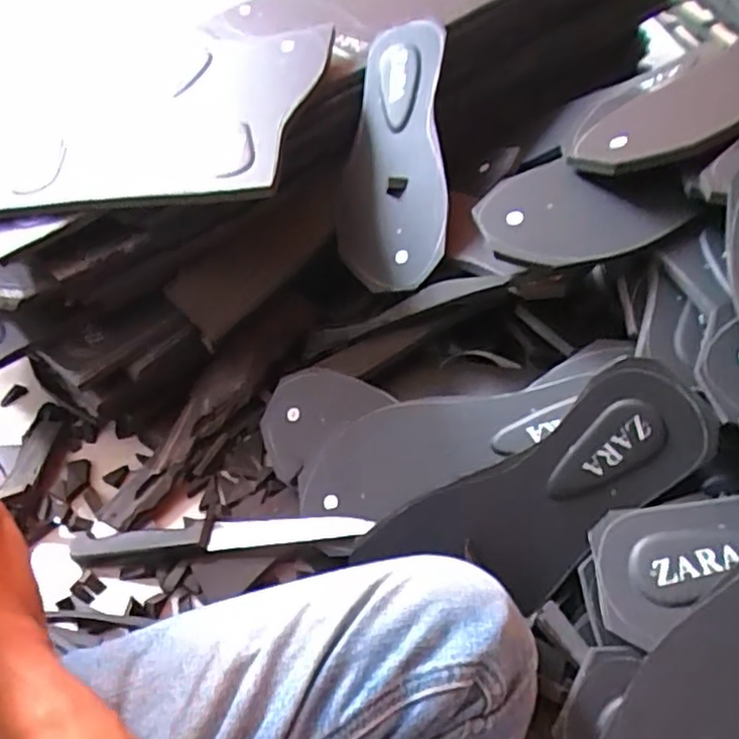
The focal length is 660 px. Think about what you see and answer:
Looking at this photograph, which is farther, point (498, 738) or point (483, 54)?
point (483, 54)

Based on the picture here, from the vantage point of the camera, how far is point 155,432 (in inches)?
24.05

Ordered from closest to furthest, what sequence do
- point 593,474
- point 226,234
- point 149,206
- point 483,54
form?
point 593,474 < point 149,206 < point 226,234 < point 483,54

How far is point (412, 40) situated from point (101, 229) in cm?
31.0

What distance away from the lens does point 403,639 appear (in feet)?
1.098

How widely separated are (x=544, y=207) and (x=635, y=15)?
46.3 cm

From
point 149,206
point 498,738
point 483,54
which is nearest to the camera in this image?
point 498,738

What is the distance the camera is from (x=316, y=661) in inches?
13.04

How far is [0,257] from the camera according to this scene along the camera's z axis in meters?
0.502

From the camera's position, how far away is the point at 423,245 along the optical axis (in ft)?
1.765

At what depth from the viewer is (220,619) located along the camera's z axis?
0.371 metres

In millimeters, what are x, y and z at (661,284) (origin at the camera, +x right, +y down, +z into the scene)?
(195, -56, 449)

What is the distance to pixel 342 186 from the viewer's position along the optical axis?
22.58 inches

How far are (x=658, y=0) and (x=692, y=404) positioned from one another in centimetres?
61.8

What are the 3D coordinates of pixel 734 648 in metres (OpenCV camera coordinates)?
(0.180, 0.138, 0.331)

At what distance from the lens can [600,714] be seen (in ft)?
1.162

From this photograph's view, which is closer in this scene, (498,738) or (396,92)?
(498,738)

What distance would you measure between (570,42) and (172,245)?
0.480 m

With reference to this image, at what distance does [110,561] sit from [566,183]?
450mm

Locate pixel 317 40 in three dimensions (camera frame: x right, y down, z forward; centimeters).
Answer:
(-4.7, -29.1, 58.9)

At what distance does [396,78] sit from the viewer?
0.576 m

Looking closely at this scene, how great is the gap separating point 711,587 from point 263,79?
0.594 metres

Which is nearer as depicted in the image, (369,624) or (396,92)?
(369,624)
